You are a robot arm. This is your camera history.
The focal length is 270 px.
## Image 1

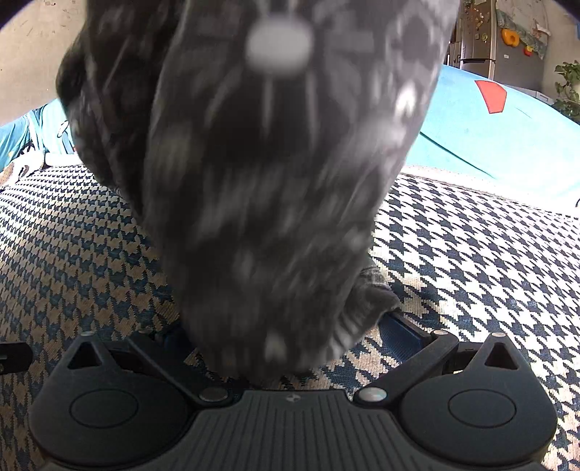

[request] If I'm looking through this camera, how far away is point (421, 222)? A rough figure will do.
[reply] about 21 cm
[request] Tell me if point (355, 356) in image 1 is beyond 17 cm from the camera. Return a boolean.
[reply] false
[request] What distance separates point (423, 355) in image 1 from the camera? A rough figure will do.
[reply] about 7 cm
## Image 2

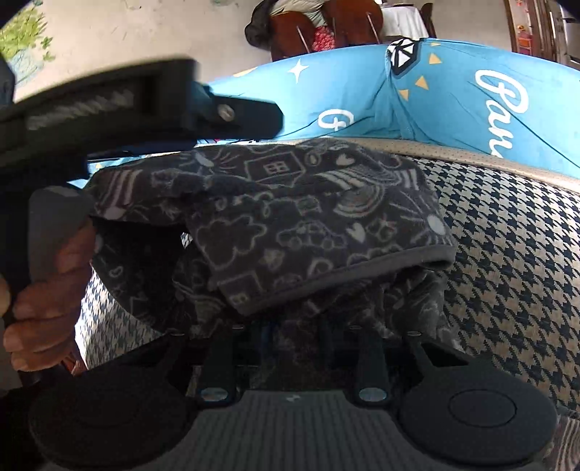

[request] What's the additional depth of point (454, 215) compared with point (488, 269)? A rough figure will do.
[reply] about 6 cm
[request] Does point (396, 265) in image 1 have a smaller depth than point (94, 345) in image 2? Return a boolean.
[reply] true
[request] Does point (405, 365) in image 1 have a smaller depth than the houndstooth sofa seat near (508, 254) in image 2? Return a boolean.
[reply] true
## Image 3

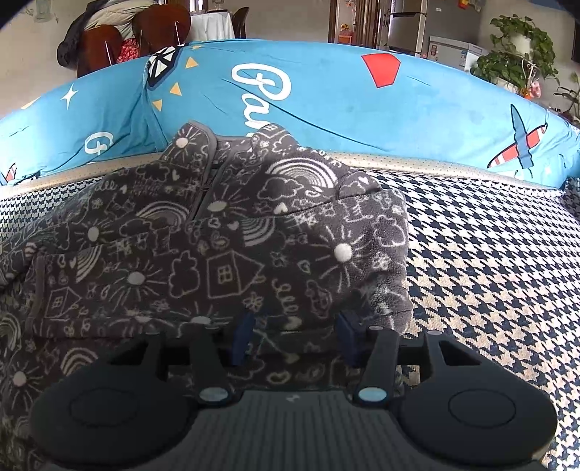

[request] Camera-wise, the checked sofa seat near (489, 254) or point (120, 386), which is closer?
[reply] point (120, 386)
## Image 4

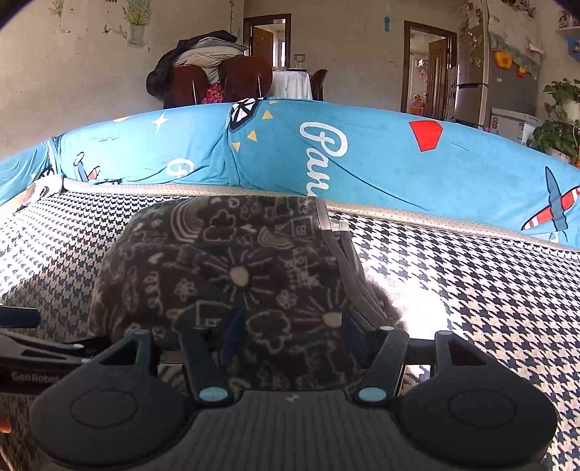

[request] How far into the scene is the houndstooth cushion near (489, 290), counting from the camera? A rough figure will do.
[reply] about 26 cm
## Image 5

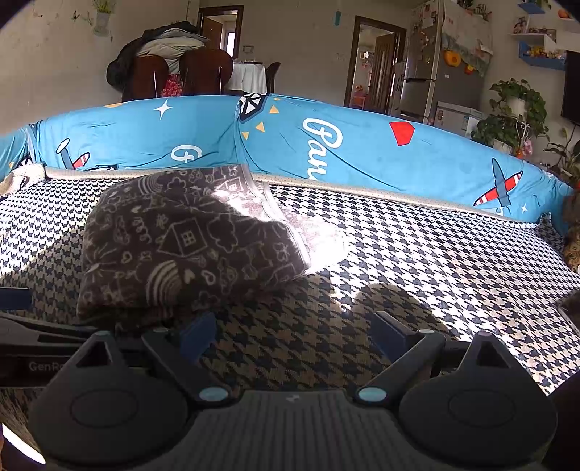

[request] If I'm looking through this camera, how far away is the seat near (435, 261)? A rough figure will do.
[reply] about 36 cm
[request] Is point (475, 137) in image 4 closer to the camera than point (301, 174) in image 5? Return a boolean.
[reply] true
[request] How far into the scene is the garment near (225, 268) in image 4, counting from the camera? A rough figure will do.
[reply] about 20 cm
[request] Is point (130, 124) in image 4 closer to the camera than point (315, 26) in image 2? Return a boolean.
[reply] true
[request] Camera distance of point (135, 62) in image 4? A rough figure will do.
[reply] about 121 cm
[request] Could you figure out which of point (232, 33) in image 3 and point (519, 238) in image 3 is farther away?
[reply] point (232, 33) in image 3
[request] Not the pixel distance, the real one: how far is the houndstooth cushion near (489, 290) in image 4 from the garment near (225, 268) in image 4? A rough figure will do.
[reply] about 30 cm
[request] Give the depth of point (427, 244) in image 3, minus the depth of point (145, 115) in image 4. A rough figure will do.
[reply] -25 cm
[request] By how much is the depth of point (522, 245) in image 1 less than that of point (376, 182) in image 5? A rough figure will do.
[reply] 35 cm
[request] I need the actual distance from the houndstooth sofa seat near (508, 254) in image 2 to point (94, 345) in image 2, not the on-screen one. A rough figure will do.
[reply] about 52 cm
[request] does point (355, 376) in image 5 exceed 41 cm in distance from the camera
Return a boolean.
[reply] false
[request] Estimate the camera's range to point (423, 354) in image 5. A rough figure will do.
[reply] about 7 cm
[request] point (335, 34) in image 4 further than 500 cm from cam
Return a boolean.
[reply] false
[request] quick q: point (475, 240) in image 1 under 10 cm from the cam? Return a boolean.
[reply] false
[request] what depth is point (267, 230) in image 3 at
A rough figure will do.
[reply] about 25 cm
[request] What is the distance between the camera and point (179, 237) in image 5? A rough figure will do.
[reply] about 24 cm
